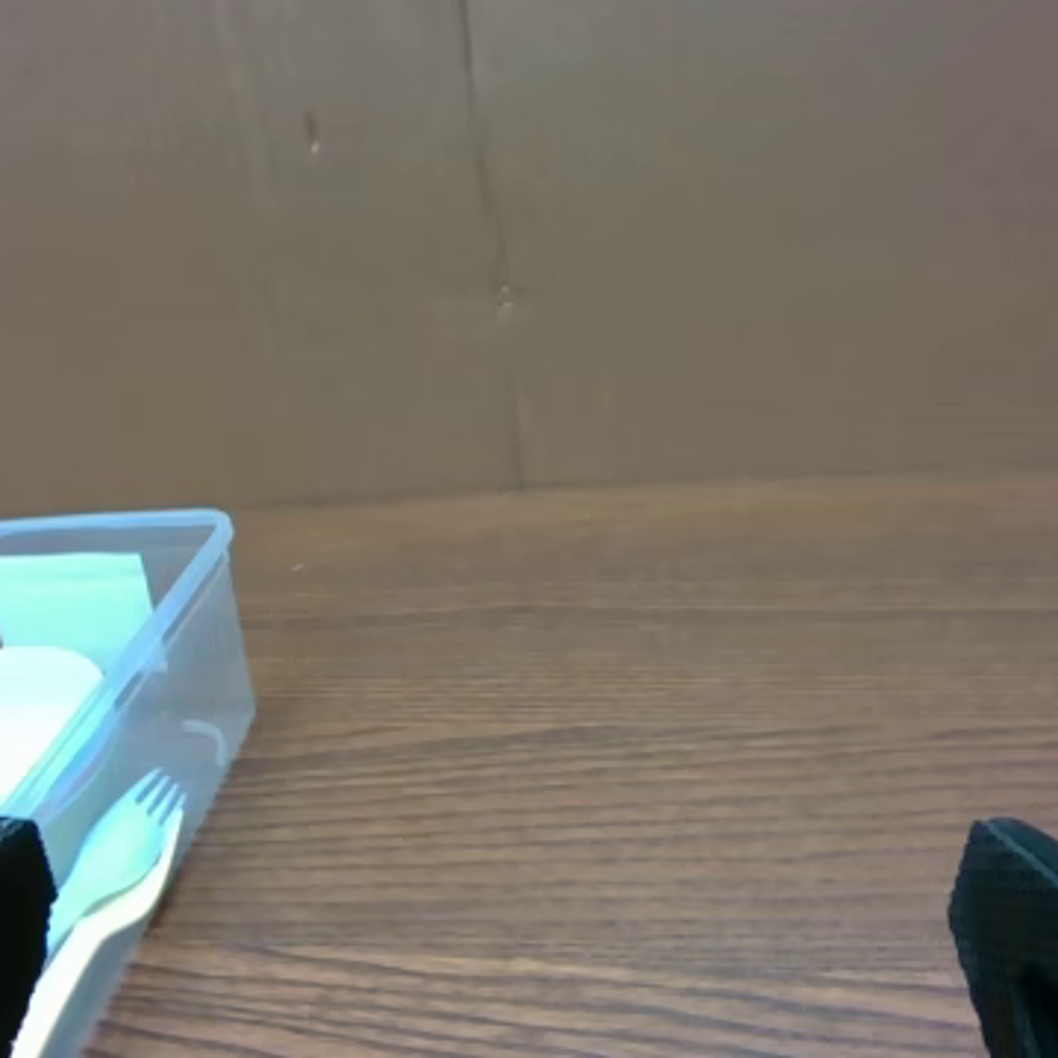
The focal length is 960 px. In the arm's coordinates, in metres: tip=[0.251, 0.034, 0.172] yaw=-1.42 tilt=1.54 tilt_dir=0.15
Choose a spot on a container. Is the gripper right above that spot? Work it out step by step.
Container: pixel (101, 589)
Spot straight below the gripper: below the image
Gap right in the image ≈ -0.193 m
Gap up in the image ≈ 0.306 m
Image right, in the arm's axes = (cos(yaw), sin(yaw)) = (cos(-1.42), sin(-1.42)) = (0.150, -0.989)
Image up, in the arm's axes = (-sin(yaw), cos(yaw)) = (0.989, 0.150)
Move = gap right · image right + gap up · image up = -0.193 · (0.150, -0.989) + 0.306 · (0.989, 0.150) = (0.274, 0.237) m
New position = tip + move = (0.251, 0.034) + (0.274, 0.237) = (0.525, 0.271) m
Distance to move = √(0.274² + 0.237²) = 0.362 m
Lined up (within 0.02 m)? 0.362 ≥ 0.02, so no
